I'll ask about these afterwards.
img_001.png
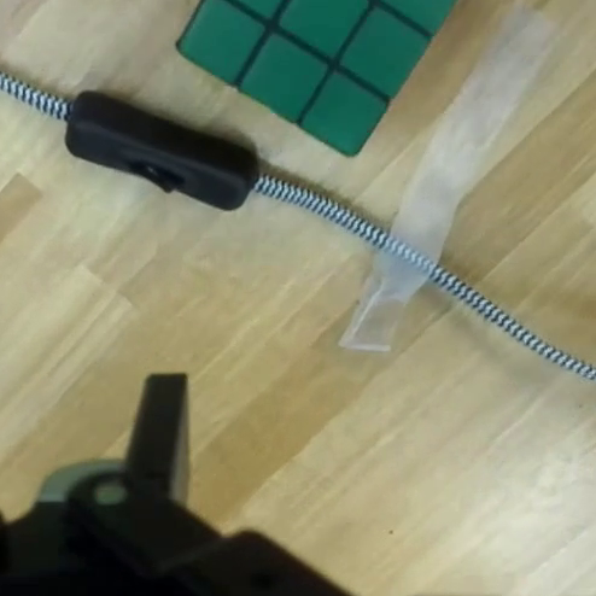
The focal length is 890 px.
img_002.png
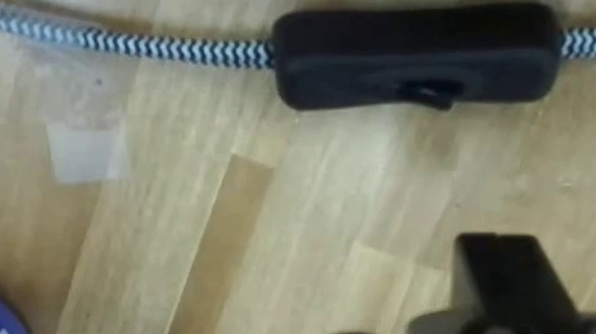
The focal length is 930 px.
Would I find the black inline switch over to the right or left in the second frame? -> right
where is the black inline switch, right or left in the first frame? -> left
